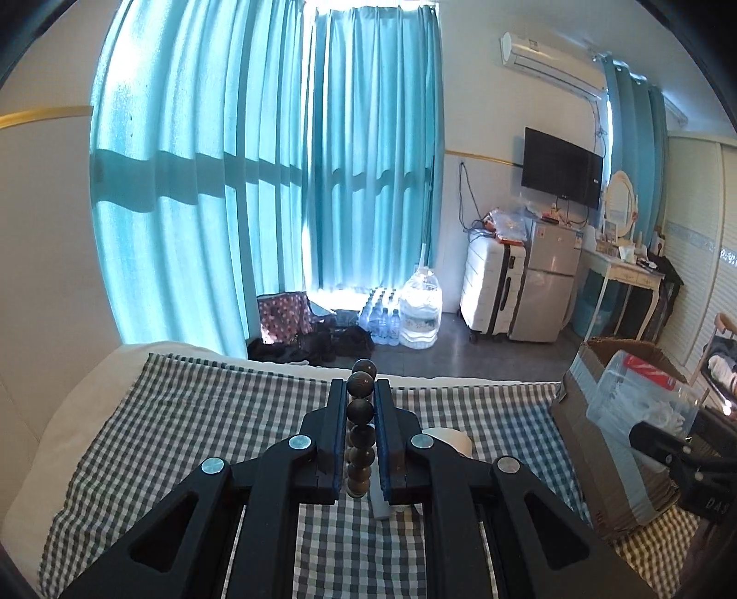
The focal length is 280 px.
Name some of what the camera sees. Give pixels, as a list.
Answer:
- white bed [69,415]

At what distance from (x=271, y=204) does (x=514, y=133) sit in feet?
5.363

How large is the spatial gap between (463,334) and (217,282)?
4.802 feet

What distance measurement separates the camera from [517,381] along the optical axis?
1.505ft

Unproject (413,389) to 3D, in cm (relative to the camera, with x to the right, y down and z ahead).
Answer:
(9.0, 11.7, 43.8)

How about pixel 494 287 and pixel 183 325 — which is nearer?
pixel 183 325

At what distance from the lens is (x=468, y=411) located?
39.9 cm

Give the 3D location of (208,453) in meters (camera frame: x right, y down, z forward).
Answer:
(-0.206, 0.191, 0.324)

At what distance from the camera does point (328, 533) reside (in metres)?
0.246

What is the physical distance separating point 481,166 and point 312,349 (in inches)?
61.31

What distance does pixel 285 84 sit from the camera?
1183 millimetres

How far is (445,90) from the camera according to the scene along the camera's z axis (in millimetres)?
1357

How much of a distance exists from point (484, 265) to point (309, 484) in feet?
5.292

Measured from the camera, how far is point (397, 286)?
6.770ft

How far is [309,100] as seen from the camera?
4.853 ft

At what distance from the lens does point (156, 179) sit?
0.585m

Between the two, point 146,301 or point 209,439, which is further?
point 146,301

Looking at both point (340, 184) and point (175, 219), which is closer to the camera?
point (175, 219)
